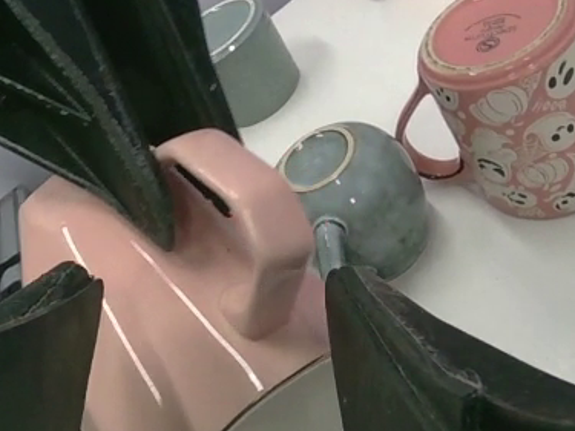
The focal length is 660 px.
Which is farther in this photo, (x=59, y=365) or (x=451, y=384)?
(x=59, y=365)

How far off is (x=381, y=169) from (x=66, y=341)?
0.294 meters

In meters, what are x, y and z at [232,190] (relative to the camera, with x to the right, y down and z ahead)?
(-0.012, -0.005, 0.143)

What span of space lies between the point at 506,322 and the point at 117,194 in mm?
272

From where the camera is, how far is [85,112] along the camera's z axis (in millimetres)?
165

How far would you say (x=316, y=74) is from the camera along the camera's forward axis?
0.630 metres

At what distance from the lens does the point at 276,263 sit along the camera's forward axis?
14.1 cm

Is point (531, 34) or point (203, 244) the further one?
point (531, 34)

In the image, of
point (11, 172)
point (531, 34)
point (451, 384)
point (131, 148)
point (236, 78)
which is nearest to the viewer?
point (451, 384)

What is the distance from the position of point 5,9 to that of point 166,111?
0.052 meters

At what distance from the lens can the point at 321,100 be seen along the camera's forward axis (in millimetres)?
602

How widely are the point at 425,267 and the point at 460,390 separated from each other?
1.165 ft

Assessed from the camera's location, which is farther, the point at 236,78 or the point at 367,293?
the point at 236,78

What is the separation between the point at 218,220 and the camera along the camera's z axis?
160mm

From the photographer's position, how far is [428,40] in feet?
1.248

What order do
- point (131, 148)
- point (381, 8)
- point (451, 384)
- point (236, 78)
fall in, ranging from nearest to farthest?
point (451, 384) < point (131, 148) < point (236, 78) < point (381, 8)

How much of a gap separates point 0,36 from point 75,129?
0.113 feet

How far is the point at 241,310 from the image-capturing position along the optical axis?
15.3 centimetres

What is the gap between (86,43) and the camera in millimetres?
155

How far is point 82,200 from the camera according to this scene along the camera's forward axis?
193 mm

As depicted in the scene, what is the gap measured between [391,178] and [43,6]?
27.3 cm

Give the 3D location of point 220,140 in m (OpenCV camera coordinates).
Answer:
(-0.016, -0.018, 0.156)

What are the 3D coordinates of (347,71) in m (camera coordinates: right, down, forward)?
(0.053, -0.132, 0.609)
